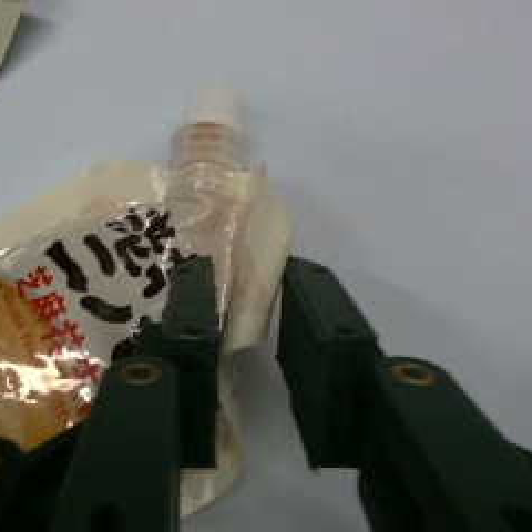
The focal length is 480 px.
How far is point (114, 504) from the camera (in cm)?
5.0
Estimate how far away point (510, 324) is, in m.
0.122
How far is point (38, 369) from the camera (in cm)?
8.4
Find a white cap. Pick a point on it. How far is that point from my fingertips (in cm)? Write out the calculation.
Where the fingertips would meet: pixel (243, 302), depth ~ 11.2 cm
White cap: pixel (211, 100), depth ~ 15.4 cm
Forward = object depth - fingertip depth = 15.4 - 11.2 = 4.2 cm
Right of the fingertips ~ -0.7 cm
Down from the fingertips ~ -6.2 cm
Straight-line distance = sqrt(forward**2 + right**2 + down**2) = sqrt(4.2**2 + (-0.7)**2 + (-6.2)**2) = 7.5 cm
